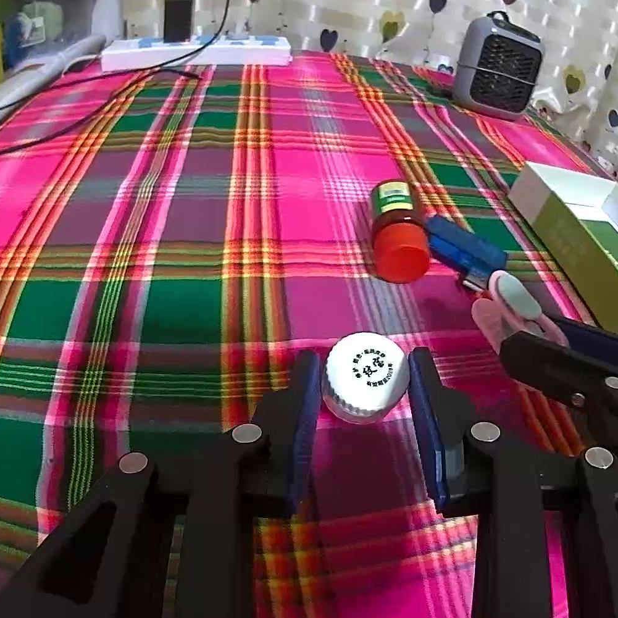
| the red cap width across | 27 millimetres |
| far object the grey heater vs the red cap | the grey heater |
